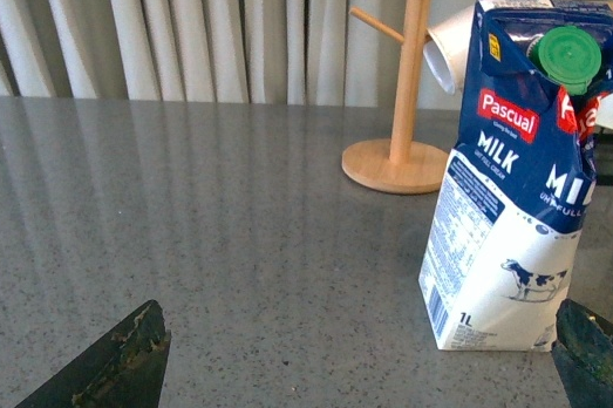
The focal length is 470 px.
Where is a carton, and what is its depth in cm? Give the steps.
Pixel: (517, 189)
Opposite edges: (490, 348), (562, 1)
Span in the image = sqrt((562 - 490)^2 + (348 - 1)^2) = 354 px
True span ≈ 19.8 cm
Distance = focal length * true span / span in the image = 470 * 19.8 / 354 = 26.3 cm
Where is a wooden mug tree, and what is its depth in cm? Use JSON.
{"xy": [397, 165], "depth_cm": 51.3}
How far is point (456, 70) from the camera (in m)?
0.443
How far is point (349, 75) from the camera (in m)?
0.714
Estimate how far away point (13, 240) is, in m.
0.384
